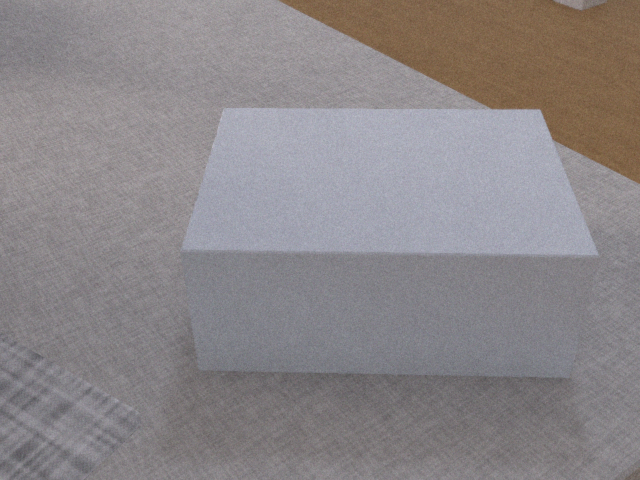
Where along the depth axis is the box at pixel <387, 245>, counting from the camera? -> around 338 millimetres
how far away is point <210, 276> from the camera in this shot -> around 345 millimetres
Depth order question: does point <224, 178> come after point <275, 24> going away from the camera? -> no
